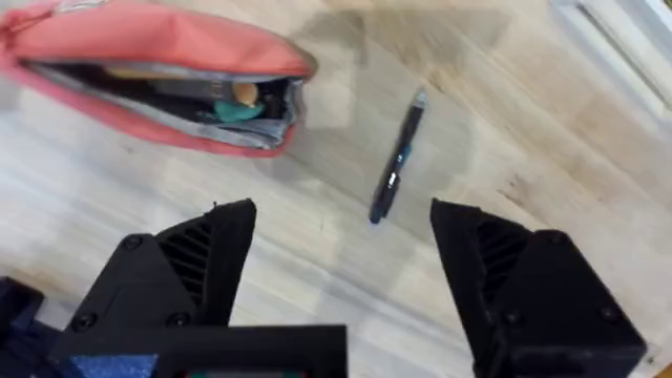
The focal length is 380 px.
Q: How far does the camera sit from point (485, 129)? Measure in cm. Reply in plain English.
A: Along the camera's viewing axis, point (485, 129) is 38.0 centimeters out.
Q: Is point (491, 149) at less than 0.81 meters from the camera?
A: yes
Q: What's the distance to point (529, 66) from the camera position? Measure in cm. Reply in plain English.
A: The camera is separated from point (529, 66) by 36.0 centimeters.
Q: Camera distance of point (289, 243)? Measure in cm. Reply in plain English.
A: The depth of point (289, 243) is 41.3 centimeters.
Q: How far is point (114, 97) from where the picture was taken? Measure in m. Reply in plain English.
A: Point (114, 97) lies at roughly 0.273 meters from the camera.
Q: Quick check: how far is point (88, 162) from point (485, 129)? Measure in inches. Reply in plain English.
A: Measured in 3D, the distance from point (88, 162) to point (485, 129) is 15.2 inches.
